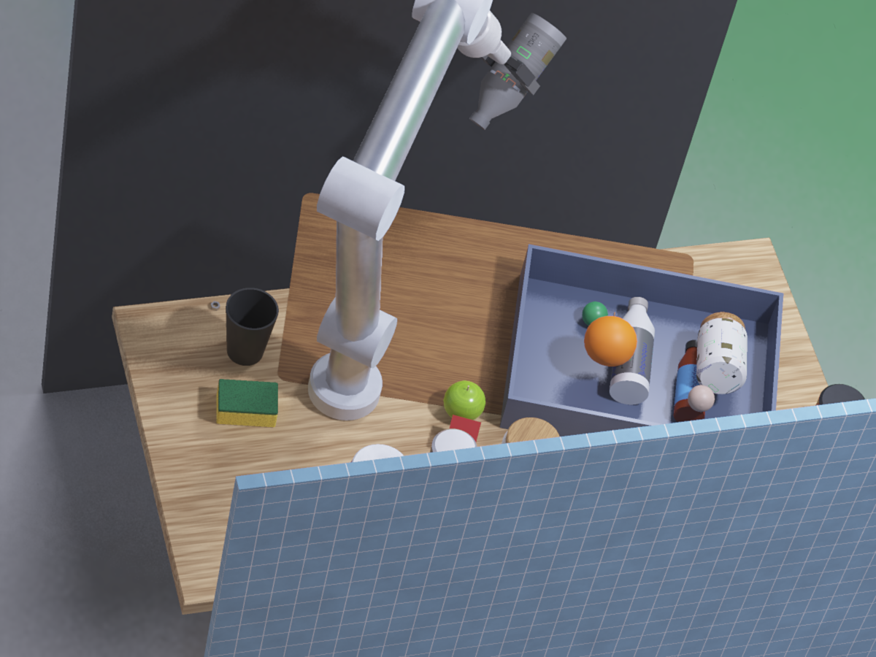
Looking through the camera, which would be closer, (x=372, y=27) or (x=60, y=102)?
(x=372, y=27)

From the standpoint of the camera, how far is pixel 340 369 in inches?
179.44

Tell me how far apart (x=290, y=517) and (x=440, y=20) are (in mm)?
826

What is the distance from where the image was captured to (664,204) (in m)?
5.414

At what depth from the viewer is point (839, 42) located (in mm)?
6223

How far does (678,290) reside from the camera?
481.2 cm

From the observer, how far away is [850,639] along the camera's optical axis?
4.610m

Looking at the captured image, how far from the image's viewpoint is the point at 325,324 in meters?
4.495

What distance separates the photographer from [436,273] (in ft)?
15.793

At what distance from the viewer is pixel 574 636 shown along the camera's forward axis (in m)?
4.392

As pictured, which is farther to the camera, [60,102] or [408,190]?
[60,102]

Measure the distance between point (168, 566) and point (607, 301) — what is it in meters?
0.930

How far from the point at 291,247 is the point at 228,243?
0.115m

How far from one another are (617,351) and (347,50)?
0.666 meters

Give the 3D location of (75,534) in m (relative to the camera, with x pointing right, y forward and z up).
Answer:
(-0.609, 5.240, -0.346)

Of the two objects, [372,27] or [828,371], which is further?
[828,371]

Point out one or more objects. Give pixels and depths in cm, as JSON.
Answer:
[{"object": "sponge", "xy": [247, 403], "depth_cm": 456.2}, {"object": "bottle", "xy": [639, 365], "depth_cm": 468.6}]

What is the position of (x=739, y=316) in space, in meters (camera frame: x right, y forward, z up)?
(0.469, 4.843, 0.019)
